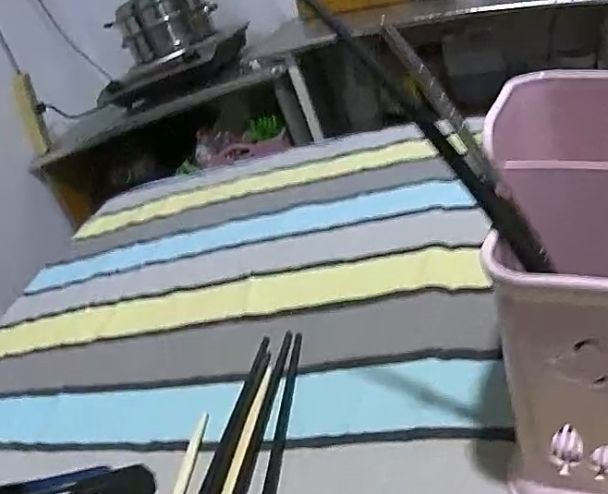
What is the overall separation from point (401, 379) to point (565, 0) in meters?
1.059

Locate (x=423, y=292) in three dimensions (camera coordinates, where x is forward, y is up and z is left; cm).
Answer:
(33.2, -2.6, -7.1)

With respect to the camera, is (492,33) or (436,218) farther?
(492,33)

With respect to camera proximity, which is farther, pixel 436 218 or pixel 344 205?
pixel 344 205

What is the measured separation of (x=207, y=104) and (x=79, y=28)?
66.3 centimetres

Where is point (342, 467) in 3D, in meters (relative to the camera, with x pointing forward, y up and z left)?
(0.242, -0.099, -0.018)

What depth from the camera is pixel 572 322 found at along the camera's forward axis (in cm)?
14.4

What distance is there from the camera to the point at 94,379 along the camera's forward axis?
0.376 metres

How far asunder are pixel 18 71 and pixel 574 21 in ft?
4.888

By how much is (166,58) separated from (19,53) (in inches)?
19.00

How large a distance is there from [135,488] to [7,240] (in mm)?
1319

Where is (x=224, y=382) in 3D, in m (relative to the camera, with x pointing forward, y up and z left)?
(0.324, -0.078, 0.047)

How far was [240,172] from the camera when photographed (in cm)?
63.2

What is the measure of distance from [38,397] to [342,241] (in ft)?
0.830

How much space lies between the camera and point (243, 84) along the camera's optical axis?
1224 mm

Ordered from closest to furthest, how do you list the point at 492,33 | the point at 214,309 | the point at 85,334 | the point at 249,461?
the point at 249,461 < the point at 214,309 < the point at 85,334 < the point at 492,33

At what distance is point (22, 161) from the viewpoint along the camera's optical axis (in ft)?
4.568

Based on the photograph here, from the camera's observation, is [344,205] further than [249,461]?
Yes

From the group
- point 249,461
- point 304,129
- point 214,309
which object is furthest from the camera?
point 304,129

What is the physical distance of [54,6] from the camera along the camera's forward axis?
161.2cm

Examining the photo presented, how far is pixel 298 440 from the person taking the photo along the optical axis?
26.5 centimetres

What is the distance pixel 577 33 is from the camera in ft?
4.453

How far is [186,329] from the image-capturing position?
38.5cm
